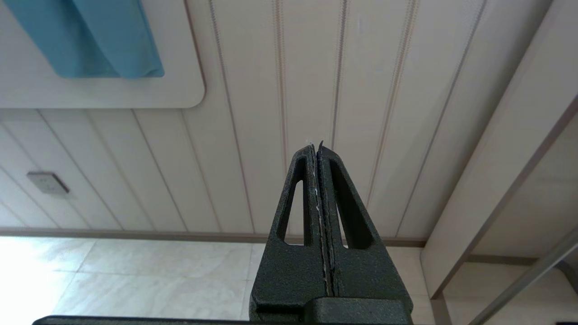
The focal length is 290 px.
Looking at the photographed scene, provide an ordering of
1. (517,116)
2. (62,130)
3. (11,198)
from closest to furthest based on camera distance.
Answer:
1. (517,116)
2. (62,130)
3. (11,198)

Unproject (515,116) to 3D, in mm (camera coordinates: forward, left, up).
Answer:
(531, -424, 95)

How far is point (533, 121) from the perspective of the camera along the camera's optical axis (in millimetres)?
483

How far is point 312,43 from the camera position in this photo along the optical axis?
55.0cm

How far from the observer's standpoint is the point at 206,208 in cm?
91.1

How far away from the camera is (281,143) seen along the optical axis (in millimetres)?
720

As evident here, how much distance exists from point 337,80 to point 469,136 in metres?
0.354

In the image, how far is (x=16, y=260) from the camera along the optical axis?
1.030 m

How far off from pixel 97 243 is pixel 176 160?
21.78 inches

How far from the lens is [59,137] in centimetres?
73.3

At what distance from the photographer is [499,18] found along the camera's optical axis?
1.657 feet

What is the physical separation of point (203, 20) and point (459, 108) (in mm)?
560

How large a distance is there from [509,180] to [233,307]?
0.767 m

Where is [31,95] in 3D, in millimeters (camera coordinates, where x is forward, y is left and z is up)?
(640, 574, 159)

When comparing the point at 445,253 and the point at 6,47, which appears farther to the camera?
the point at 445,253

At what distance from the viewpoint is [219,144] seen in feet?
2.392

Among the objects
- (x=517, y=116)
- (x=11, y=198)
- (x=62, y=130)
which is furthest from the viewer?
(x=11, y=198)

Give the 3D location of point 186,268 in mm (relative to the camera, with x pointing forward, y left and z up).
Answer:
(944, 334, -335)

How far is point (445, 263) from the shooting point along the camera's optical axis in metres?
0.778

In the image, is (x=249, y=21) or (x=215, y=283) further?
(x=215, y=283)

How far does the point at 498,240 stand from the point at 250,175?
32.51 inches

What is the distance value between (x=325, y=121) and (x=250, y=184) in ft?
0.966

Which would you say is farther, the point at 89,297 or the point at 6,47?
the point at 89,297
